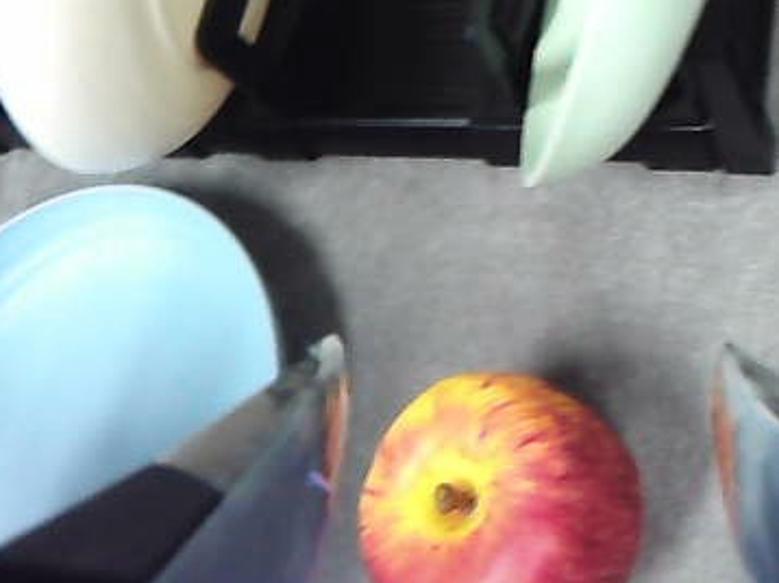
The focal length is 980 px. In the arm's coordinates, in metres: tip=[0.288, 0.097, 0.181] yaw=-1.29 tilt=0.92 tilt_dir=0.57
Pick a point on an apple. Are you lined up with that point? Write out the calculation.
Apple: at (501, 503)
Going straight down, the gripper lands at: (735, 551)
Error right in the image ≈ -0.047 m
Error up in the image ≈ 0.004 m
Image right, in the arm's axes = (cos(yaw), sin(yaw)) = (cos(-1.29), sin(-1.29)) = (0.277, -0.961)
Image up, in the arm's axes = (-sin(yaw), cos(yaw)) = (0.961, 0.277)
Move = error right × image right + error up × image up = -0.047 × (0.277, -0.961) + 0.004 × (0.961, 0.277) = (-0.009, 0.046) m
Target = tip + move = (0.288, 0.097) + (-0.009, 0.046) = (0.279, 0.143) m
Length of the move = √((-0.009)² + 0.046²) = 0.047 m
Lined up (within 0.02 m)? 0.047 ≥ 0.02, so no
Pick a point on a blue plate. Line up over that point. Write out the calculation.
Blue plate: at (105, 327)
Going straight down, the gripper lands at: (735, 551)
Error right in the image ≈ -0.236 m
Error up in the image ≈ 0.091 m
Image right, in the arm's axes = (cos(yaw), sin(yaw)) = (cos(-1.29), sin(-1.29)) = (0.277, -0.961)
Image up, in the arm's axes = (-sin(yaw), cos(yaw)) = (0.961, 0.277)
Move = error right × image right + error up × image up = -0.236 × (0.277, -0.961) + 0.091 × (0.961, 0.277) = (0.022, 0.252) m
Target = tip + move = (0.288, 0.097) + (0.022, 0.252) = (0.310, 0.349) m
Length of the move = √(0.022² + 0.252²) = 0.253 m
Lined up to begin with (within 0.02 m)? 0.253 ≥ 0.02, so no
